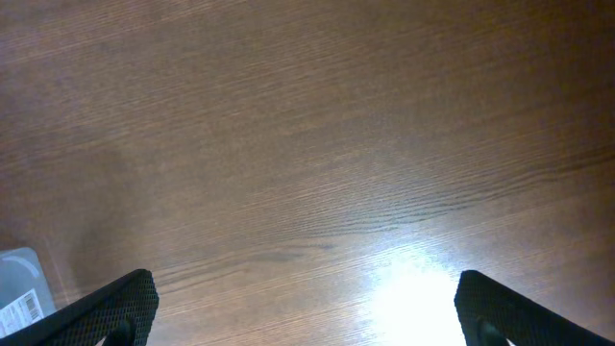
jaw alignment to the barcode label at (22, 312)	left 272 millimeters and down 176 millimeters
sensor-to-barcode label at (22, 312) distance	298 millimeters
